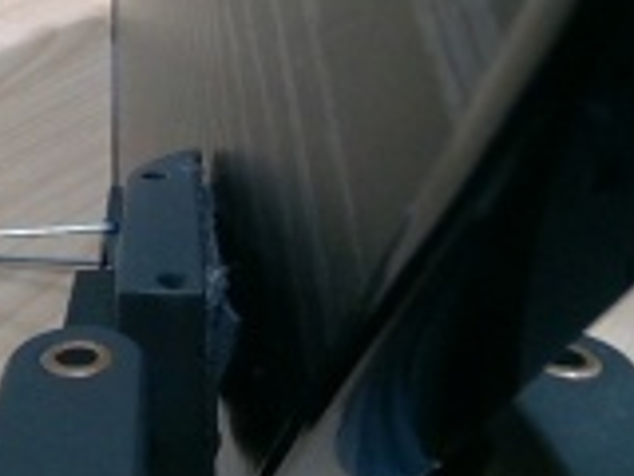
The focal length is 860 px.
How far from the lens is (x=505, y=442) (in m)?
0.075

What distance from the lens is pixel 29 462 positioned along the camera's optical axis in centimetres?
6.1

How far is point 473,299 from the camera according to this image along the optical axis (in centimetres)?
5.8

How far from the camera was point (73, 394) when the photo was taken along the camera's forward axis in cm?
6.9

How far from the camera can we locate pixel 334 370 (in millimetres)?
66

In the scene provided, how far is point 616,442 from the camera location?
7.1 cm

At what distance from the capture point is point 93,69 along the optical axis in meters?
0.379

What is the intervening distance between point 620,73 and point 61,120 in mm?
337

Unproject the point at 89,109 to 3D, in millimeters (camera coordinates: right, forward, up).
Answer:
(-100, 366, 56)

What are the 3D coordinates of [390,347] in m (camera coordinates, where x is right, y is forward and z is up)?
(0.005, 0.062, -0.008)

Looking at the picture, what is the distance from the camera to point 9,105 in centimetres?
34.6

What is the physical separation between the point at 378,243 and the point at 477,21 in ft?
0.056

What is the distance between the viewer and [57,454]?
0.204 feet

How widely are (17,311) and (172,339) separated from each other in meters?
0.236

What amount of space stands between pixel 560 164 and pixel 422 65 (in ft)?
0.036

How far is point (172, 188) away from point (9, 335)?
0.215 metres

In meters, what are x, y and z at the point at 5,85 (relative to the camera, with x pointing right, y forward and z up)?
(-0.133, 0.350, 0.065)
